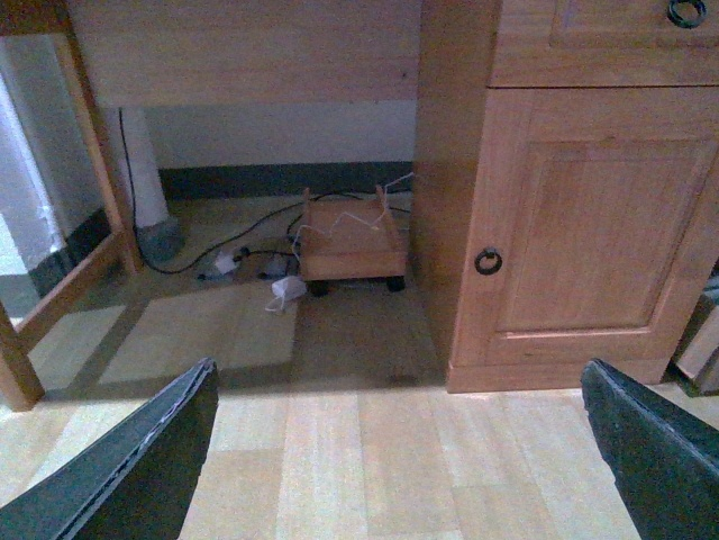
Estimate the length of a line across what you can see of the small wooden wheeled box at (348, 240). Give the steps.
True size ≈ 26.7 cm
Endpoints: (301, 243), (400, 238)
Size in the image = √((400 - 301)² + (243 - 238)²) = 99 px
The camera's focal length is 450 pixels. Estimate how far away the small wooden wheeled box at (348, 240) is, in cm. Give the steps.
Distance = focal length × true size / size in the image = 450 × 26.7 / 99 = 121.4 cm
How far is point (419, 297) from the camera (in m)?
1.103
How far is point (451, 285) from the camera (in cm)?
76.7
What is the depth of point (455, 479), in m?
0.676
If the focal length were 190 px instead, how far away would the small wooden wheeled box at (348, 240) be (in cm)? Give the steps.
Distance = focal length × true size / size in the image = 190 × 26.7 / 99 = 51.2 cm
